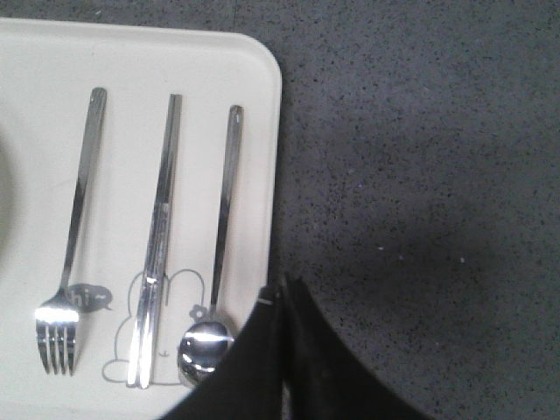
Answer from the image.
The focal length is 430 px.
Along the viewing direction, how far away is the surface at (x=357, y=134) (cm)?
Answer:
29.3 centimeters
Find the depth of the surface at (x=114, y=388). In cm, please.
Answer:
26.7 centimeters
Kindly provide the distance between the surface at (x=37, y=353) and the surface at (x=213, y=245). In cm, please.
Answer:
12.6 centimeters
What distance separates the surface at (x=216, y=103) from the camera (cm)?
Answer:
29.3 centimeters
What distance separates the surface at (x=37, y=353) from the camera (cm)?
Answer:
27.0 centimeters
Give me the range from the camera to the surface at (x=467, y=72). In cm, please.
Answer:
30.0 centimeters
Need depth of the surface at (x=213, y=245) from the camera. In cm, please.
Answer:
28.1 centimeters
